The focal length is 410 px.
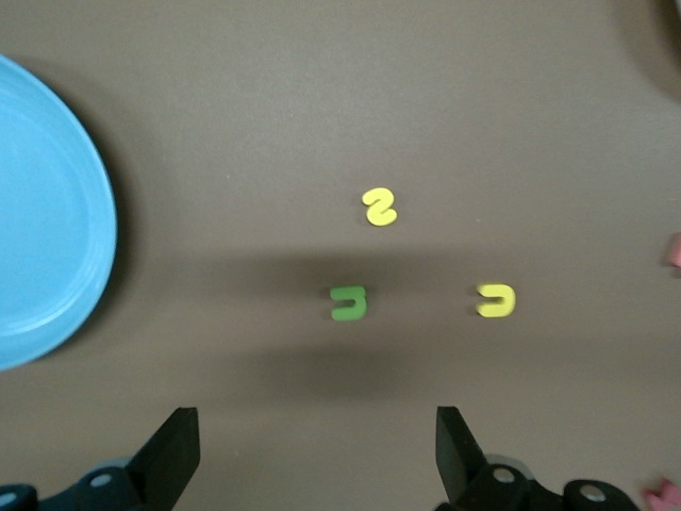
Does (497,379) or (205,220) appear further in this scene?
(497,379)

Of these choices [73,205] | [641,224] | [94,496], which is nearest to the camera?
[94,496]

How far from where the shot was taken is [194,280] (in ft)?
0.915

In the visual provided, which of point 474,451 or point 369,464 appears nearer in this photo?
point 474,451

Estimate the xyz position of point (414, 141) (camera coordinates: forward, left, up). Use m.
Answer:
(0.273, -0.047, 0.079)

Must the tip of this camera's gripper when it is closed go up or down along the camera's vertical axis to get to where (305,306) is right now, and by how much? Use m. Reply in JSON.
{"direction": "up", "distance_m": 0.030}

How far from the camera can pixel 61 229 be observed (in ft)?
0.854

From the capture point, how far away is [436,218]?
0.283 metres

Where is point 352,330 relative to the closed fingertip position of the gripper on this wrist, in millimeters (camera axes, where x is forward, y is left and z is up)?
(128, -17, 12)

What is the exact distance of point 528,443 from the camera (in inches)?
12.47

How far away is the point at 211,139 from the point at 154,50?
0.062m

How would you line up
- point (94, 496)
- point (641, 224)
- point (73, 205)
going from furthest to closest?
point (641, 224) → point (73, 205) → point (94, 496)

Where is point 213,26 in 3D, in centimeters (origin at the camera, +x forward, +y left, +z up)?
(25.3, 8.1, 14.5)

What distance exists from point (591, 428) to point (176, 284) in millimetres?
329

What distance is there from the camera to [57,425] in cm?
29.1

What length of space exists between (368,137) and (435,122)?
0.045 meters

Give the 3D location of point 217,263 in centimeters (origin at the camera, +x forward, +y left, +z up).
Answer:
(27.8, 8.5, -0.2)

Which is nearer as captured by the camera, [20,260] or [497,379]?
[20,260]

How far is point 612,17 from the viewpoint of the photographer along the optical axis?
26.6 centimetres

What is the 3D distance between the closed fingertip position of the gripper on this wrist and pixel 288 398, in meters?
0.142

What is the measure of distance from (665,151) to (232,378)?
1.121ft

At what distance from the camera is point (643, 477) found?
1.075 feet

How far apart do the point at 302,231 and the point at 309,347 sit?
0.082 meters

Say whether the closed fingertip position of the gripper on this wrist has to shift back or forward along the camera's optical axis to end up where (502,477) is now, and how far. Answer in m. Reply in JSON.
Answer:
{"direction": "back", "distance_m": 0.062}

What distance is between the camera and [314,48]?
25.9 cm

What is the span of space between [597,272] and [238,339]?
261mm

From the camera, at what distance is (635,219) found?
291mm
